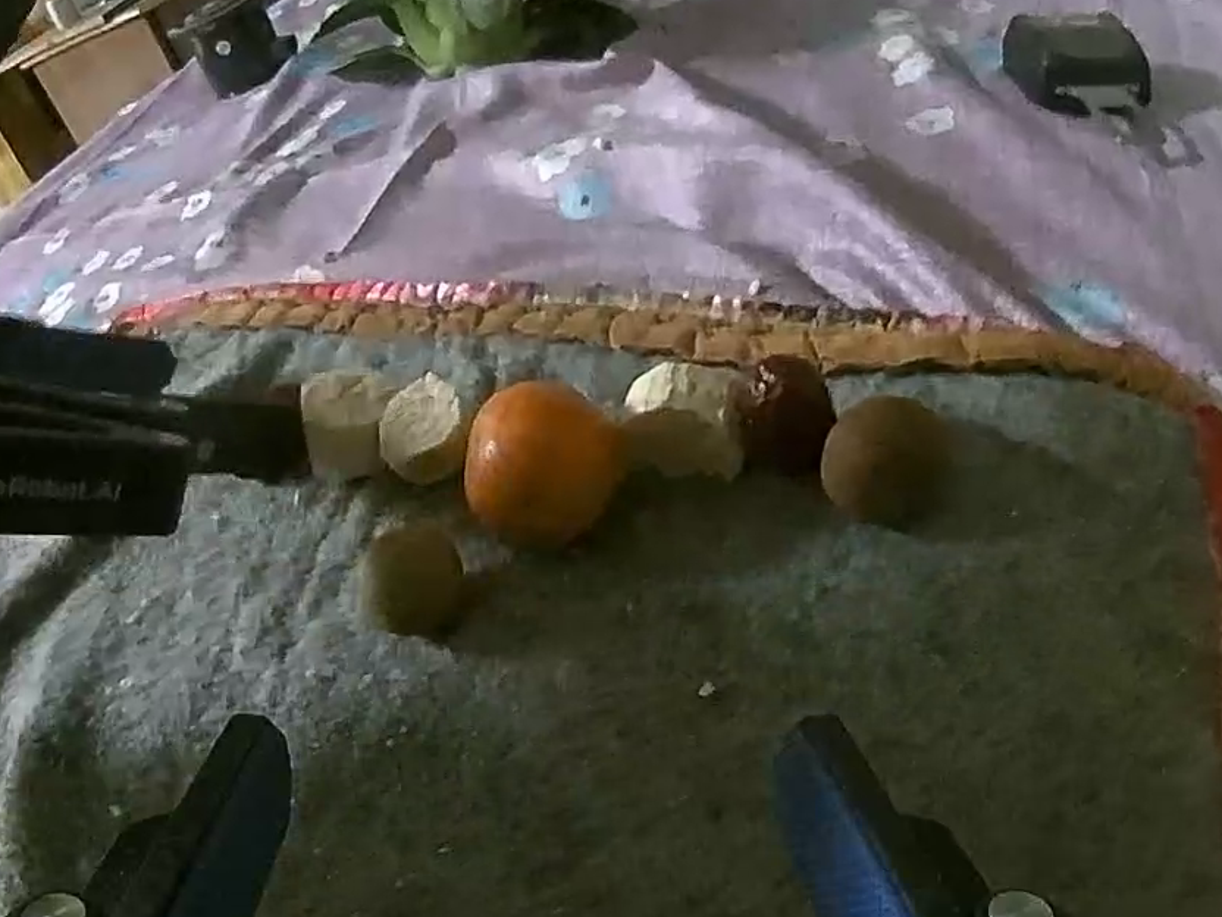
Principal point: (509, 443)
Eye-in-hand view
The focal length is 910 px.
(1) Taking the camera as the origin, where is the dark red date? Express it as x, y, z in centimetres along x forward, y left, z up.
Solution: (17.5, -5.3, 1.9)
